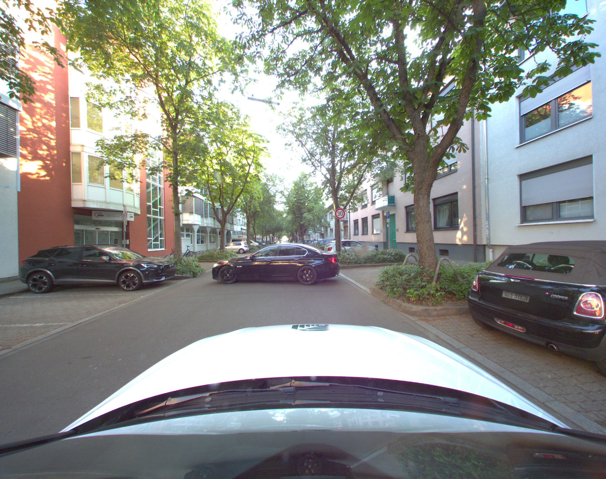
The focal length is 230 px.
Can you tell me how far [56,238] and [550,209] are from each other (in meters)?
20.7

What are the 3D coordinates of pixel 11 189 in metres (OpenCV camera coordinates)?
(-11.69, -1.88, 8.95)

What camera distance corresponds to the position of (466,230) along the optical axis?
1133 centimetres

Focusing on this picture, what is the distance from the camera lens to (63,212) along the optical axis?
1129cm

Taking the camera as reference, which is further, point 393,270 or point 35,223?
point 35,223

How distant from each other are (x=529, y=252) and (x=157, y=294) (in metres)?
8.81

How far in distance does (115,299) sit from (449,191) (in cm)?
1513

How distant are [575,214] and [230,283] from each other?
38.2 ft

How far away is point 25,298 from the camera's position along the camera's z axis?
22.2 ft

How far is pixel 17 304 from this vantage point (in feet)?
19.8

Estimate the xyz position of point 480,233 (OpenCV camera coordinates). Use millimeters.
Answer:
(8018, -220, 10496)

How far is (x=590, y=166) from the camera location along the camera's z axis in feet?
22.0

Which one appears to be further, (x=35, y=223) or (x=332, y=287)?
(x=35, y=223)

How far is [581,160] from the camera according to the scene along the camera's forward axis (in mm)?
6951

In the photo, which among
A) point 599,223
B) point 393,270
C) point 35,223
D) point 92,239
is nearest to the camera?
point 393,270

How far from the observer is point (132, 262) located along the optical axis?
7648mm

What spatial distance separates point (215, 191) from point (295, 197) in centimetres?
1953

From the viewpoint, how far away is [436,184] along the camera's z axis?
13.4 m

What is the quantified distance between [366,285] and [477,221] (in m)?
7.22

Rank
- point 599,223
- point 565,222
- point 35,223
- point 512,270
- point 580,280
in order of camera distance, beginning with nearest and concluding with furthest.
1. point 580,280
2. point 512,270
3. point 599,223
4. point 565,222
5. point 35,223

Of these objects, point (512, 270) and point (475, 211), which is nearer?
point (512, 270)

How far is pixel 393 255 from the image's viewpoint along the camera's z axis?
12.7 metres

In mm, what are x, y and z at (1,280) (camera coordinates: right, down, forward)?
(-11564, 1588, 8581)
